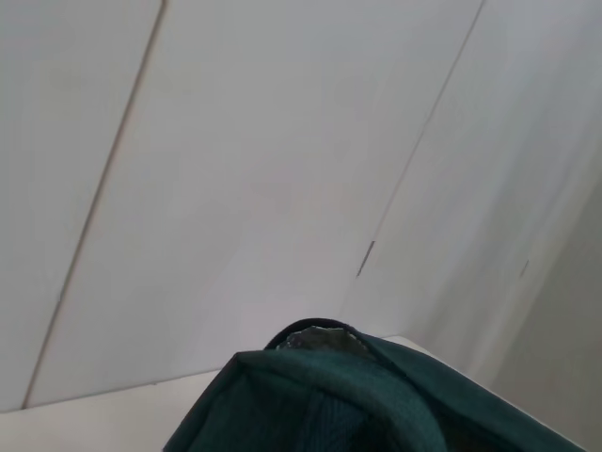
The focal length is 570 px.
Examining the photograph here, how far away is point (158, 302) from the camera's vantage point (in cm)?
43.1

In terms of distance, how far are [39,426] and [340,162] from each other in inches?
12.57

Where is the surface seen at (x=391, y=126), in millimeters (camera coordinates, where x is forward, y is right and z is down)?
(567, 96, -101)

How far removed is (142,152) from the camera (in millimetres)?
355

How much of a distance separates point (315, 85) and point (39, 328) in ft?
0.863

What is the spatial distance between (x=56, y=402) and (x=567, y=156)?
39.84 inches

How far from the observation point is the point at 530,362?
5.025 ft

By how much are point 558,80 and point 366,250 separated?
45.7 cm

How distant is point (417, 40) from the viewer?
0.530m

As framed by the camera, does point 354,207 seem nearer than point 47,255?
No

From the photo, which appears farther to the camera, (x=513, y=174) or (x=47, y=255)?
(x=513, y=174)

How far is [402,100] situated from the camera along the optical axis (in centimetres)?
55.8

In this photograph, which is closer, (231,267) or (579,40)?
(231,267)

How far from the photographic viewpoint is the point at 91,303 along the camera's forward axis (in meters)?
0.382

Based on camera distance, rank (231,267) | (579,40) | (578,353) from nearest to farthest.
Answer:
(231,267), (579,40), (578,353)

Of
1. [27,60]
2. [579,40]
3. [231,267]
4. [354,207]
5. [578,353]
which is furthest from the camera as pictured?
[578,353]

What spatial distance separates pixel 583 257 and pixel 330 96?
1.244m

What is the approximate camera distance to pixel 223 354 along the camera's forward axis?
0.532 meters

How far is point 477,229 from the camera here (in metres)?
0.901

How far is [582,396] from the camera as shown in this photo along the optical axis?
1.457 meters

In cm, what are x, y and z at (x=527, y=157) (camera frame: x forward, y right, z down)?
(92.5, 37.2, -11.4)

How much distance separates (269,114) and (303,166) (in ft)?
0.241

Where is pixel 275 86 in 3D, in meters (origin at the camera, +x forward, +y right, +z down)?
(0.416, -0.014, -0.103)
